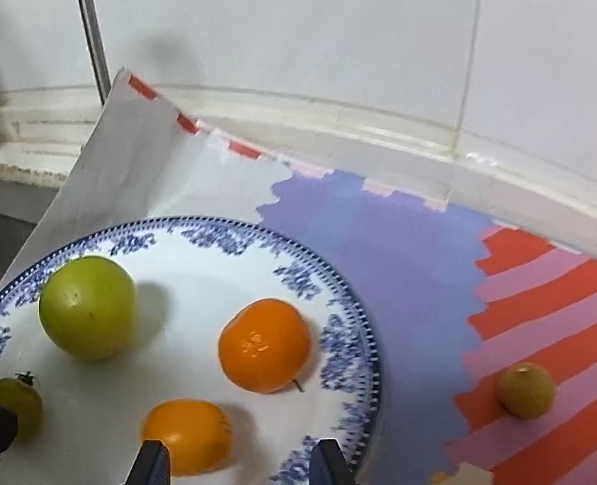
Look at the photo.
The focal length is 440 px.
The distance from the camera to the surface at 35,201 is 0.36 meters.
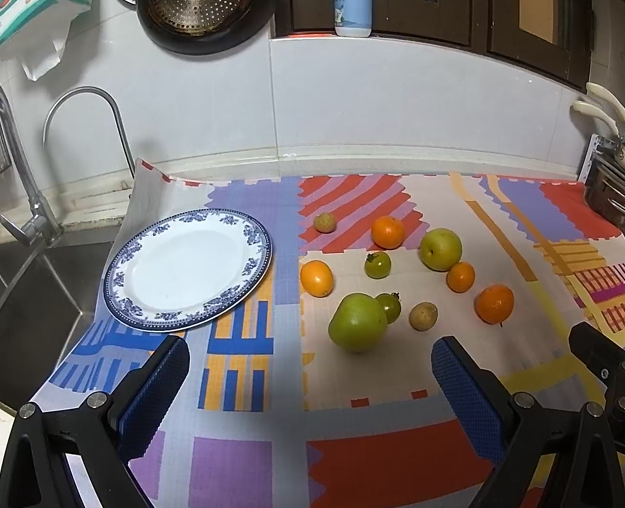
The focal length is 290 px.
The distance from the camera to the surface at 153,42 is 0.33 meters.
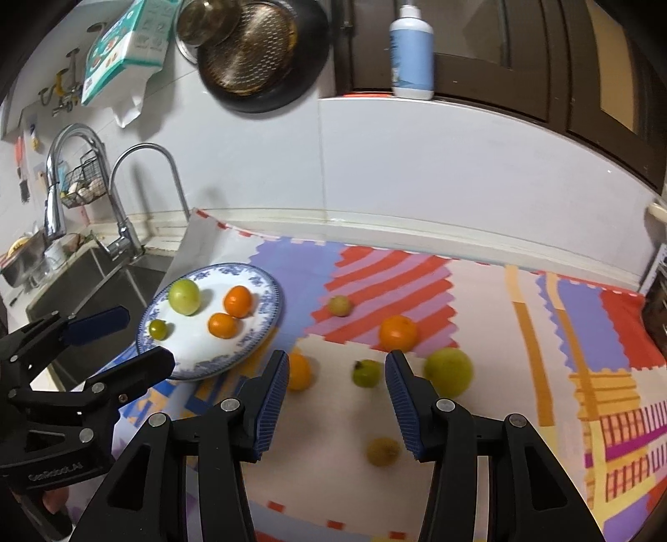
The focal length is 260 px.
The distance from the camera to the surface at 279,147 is 0.36 meters.
